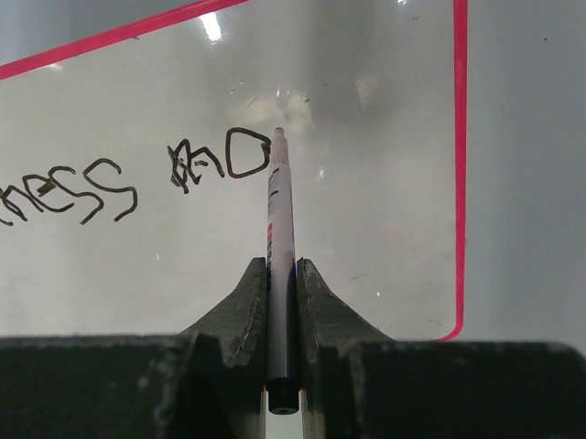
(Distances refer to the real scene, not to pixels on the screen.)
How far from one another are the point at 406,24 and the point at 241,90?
0.270 feet

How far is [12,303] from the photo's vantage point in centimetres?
30.3

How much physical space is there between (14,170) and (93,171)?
47 mm

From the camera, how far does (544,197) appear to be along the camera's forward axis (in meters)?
0.353

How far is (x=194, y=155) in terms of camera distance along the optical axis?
0.219m

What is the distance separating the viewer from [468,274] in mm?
358

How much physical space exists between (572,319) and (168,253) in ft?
1.108

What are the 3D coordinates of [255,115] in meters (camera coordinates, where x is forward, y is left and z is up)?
(0.204, 0.019, 0.054)

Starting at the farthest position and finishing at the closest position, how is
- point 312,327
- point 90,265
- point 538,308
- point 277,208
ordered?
1. point 538,308
2. point 90,265
3. point 277,208
4. point 312,327

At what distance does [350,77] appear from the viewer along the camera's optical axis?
191 millimetres

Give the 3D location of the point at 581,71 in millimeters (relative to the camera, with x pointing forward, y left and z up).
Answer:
(360, -263, 135)

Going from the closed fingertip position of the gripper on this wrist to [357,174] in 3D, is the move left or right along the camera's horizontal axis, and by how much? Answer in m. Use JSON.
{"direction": "right", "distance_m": 0.040}

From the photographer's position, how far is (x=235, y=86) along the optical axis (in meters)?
0.195

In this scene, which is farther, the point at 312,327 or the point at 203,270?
the point at 203,270

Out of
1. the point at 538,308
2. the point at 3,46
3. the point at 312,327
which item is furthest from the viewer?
the point at 3,46

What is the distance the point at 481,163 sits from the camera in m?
0.368

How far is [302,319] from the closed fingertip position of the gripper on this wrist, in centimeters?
5.2

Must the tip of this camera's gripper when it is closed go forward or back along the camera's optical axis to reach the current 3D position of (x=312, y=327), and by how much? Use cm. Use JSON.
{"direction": "back", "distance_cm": 6.7}

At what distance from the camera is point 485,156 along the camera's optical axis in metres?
0.368

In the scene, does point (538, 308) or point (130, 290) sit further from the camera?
point (538, 308)

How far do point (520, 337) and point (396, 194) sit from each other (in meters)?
0.212

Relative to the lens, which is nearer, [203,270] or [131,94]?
[131,94]

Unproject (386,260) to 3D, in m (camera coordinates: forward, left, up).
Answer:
(0.270, -0.064, -0.028)

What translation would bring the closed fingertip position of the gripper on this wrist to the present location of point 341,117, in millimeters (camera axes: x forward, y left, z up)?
(55, -28, 71)

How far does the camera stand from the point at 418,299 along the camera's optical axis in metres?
0.297

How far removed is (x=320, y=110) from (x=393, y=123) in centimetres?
3.9

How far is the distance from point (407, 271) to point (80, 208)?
0.221 m
